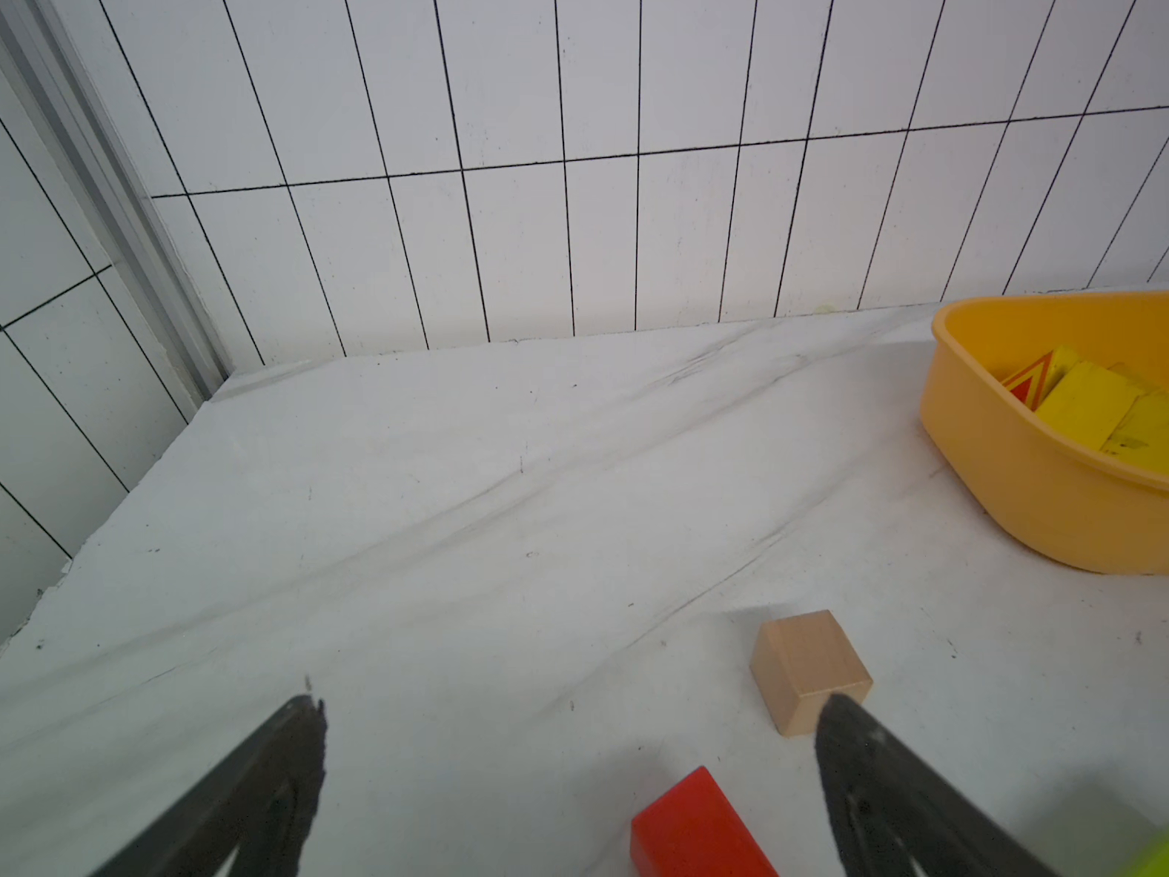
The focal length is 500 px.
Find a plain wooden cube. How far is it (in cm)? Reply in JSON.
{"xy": [811, 671], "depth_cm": 17.9}
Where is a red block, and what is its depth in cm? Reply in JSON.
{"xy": [692, 830], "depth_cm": 14.6}
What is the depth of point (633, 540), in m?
0.264
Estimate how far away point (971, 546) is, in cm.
24.7
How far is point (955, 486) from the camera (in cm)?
27.7
